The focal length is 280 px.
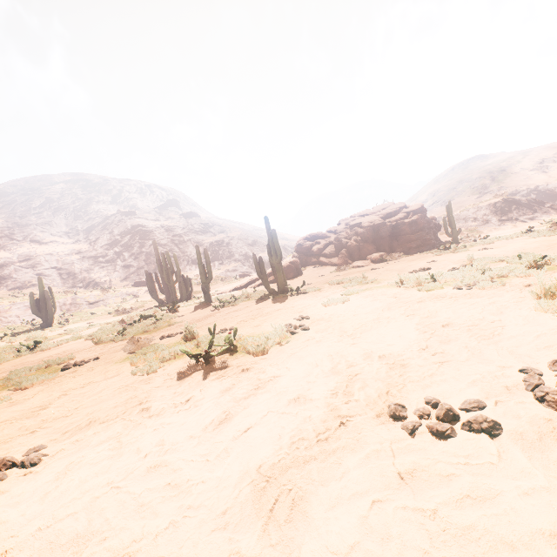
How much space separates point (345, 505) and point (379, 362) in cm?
201

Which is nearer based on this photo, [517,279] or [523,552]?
[523,552]

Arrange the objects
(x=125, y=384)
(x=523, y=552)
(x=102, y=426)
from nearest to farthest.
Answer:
(x=523, y=552) < (x=102, y=426) < (x=125, y=384)

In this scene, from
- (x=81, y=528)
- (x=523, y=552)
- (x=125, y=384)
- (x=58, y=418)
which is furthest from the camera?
(x=125, y=384)

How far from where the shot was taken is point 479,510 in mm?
1436

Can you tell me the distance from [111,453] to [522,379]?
3856 mm

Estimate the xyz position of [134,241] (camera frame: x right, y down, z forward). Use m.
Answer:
(-29.84, -7.66, 57.69)

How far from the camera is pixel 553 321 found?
356cm

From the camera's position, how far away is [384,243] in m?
21.8

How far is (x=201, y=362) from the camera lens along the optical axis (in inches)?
203

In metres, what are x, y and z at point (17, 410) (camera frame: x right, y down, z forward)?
(-4.21, 2.13, 4.50)

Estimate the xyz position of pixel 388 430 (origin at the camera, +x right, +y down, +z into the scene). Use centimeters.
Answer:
(87, 120, 220)

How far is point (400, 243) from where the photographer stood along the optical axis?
21609mm

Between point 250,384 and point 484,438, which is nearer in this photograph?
point 484,438

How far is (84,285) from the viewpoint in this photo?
1838 inches

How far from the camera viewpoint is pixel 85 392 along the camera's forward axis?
192 inches

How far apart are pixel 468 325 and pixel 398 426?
104 inches

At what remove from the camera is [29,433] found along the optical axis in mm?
3551

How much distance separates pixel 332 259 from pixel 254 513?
74.4ft

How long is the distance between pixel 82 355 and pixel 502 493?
10096mm

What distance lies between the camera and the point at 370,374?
322cm

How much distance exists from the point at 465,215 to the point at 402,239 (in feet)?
55.8

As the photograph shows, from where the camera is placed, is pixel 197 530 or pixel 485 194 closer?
pixel 197 530
